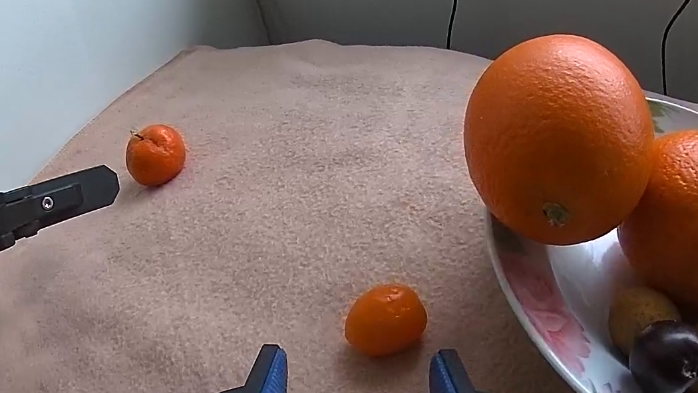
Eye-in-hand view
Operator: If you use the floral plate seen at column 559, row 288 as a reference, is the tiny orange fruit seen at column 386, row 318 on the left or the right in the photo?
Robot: left
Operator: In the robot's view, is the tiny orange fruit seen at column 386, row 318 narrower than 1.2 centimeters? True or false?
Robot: false
